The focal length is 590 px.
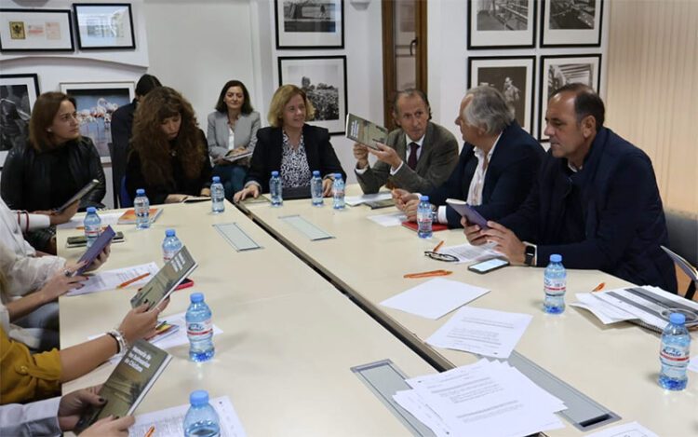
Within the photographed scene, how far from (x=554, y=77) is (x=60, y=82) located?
4.20 metres

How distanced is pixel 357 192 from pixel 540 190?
4.78ft

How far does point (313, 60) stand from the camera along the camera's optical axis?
18.5 feet

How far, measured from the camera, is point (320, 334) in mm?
1696

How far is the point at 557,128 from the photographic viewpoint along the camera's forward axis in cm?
233

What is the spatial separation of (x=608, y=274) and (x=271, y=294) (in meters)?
1.21

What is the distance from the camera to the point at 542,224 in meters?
2.61

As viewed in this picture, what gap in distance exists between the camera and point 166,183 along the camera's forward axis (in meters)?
3.86

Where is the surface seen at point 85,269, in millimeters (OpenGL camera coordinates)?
(-935, -181, -2086)

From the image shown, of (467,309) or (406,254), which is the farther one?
(406,254)

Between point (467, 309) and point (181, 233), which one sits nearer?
point (467, 309)

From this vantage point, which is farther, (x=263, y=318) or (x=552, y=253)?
(x=552, y=253)

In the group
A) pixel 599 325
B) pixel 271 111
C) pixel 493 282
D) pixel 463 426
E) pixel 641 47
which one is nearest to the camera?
pixel 463 426

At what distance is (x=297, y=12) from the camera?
547 centimetres

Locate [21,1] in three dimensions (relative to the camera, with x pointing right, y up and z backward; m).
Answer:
(-2.63, 1.75, -4.74)

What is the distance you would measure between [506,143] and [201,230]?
5.14 feet

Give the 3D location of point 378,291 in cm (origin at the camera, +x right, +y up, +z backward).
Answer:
(10, -25, -202)

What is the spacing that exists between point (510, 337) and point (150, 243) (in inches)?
70.9

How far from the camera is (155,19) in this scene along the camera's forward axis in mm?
5355

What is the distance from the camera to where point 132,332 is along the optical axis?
160 cm

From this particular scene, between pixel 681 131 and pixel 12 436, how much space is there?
4747mm

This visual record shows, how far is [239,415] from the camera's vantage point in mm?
1286

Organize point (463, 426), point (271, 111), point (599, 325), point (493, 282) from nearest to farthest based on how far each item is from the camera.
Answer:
1. point (463, 426)
2. point (599, 325)
3. point (493, 282)
4. point (271, 111)
